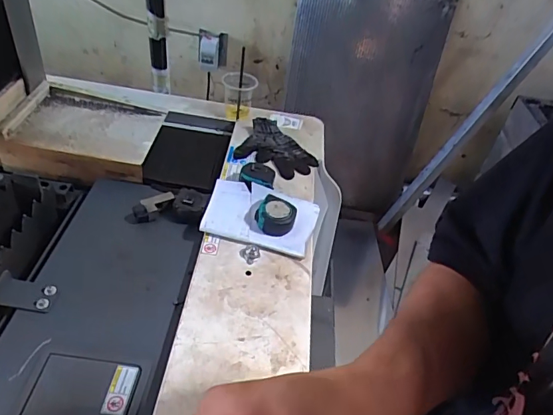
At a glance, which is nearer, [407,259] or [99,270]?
[99,270]

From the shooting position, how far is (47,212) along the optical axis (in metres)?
0.925

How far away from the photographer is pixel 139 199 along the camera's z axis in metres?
0.914

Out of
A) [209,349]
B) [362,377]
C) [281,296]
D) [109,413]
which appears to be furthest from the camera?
[281,296]

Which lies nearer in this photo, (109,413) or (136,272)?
(109,413)

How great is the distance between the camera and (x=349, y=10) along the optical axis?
1888 millimetres

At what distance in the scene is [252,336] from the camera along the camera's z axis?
0.698 m

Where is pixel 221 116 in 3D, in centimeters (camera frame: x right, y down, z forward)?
(-16.0, -26.6, 130.3)

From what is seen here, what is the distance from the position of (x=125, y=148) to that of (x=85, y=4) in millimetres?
1331

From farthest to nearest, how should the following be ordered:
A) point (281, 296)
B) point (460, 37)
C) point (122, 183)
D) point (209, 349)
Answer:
point (460, 37), point (122, 183), point (281, 296), point (209, 349)

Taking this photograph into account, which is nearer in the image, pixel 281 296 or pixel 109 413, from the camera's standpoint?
pixel 109 413

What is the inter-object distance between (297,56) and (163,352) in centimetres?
171.3

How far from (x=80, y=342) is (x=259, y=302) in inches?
11.18

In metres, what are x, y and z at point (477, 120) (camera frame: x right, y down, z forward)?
(0.834, -0.359, 1.841)

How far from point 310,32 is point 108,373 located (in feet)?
5.631

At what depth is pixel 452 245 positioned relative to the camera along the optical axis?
37.3cm

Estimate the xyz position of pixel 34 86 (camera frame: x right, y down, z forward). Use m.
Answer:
(-0.563, -0.281, 1.041)

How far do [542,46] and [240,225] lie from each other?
4.768ft

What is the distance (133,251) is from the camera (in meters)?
0.840

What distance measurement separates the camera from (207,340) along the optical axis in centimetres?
68.1

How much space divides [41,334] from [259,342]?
0.333 m

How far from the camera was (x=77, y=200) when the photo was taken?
984mm

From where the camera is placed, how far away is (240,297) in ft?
2.464
